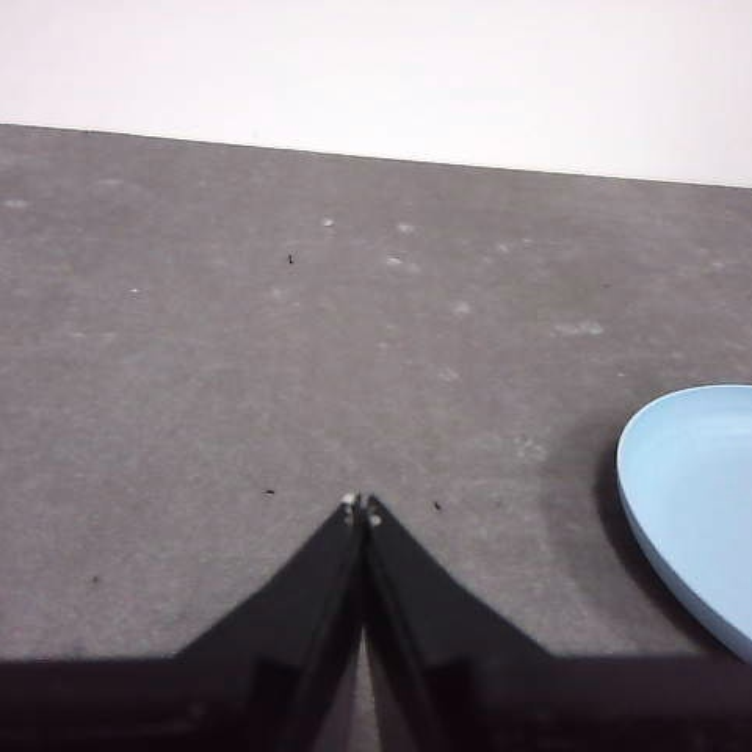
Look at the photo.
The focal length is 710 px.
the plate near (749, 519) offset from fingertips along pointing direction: 16 centimeters
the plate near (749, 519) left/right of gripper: right
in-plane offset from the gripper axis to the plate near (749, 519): right by 17 centimeters / down by 10 centimeters
